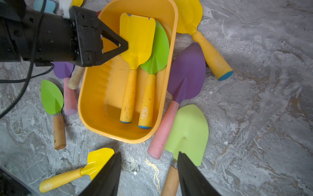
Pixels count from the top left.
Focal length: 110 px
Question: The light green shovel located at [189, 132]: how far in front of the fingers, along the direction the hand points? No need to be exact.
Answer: 10 cm

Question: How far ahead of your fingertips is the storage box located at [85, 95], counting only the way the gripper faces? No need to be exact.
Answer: 14 cm

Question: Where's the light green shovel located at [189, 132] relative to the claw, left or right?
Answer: Right

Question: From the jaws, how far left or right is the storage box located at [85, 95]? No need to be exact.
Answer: 14 cm to the left

